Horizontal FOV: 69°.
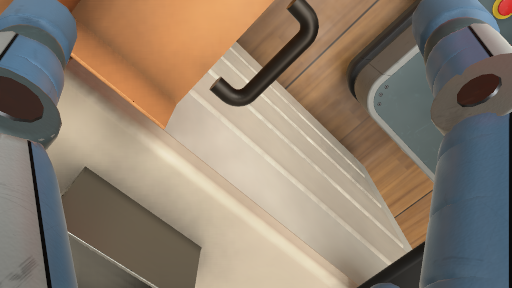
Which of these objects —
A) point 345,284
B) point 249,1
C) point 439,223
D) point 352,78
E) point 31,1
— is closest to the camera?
point 439,223

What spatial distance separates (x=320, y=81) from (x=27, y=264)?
1.039 m

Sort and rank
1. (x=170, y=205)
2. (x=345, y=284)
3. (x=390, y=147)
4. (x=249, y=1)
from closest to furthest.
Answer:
(x=249, y=1) < (x=170, y=205) < (x=345, y=284) < (x=390, y=147)

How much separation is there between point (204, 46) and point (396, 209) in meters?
1.181

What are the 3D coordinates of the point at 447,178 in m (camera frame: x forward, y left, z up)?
(0.066, -0.034, -0.006)

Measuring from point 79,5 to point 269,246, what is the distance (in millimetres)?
218

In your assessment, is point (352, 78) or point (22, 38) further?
point (352, 78)

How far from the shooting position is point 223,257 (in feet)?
1.013

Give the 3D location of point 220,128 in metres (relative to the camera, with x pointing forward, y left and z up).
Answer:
(0.433, 0.041, 0.018)

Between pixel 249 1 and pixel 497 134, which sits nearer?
pixel 497 134

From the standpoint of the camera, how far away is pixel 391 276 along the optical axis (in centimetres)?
30.7

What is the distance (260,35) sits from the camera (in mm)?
991

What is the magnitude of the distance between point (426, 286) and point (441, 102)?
0.137 ft

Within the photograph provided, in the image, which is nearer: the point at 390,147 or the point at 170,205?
the point at 170,205

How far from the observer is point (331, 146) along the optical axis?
881 mm

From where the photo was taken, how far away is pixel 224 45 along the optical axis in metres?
0.222

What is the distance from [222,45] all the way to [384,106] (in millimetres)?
671

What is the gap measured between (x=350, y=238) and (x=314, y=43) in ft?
2.082

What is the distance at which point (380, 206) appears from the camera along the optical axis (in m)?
0.834

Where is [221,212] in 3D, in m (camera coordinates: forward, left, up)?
(0.289, 0.027, -0.053)

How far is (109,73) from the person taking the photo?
0.198 meters

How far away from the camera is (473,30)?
92 millimetres

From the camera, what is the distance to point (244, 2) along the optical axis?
8.33 inches
